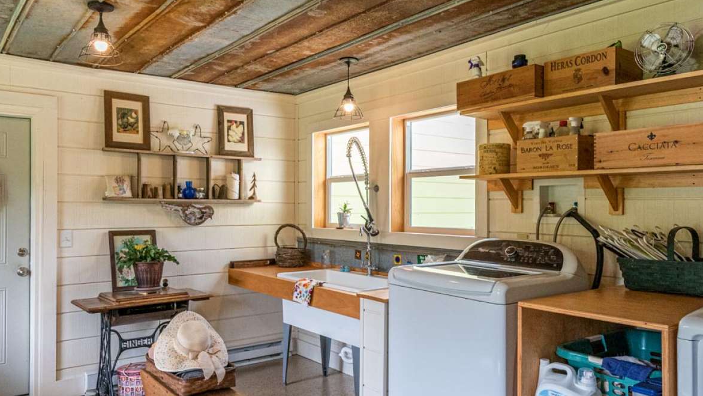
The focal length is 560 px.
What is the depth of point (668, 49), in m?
2.32
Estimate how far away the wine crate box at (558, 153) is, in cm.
255.5
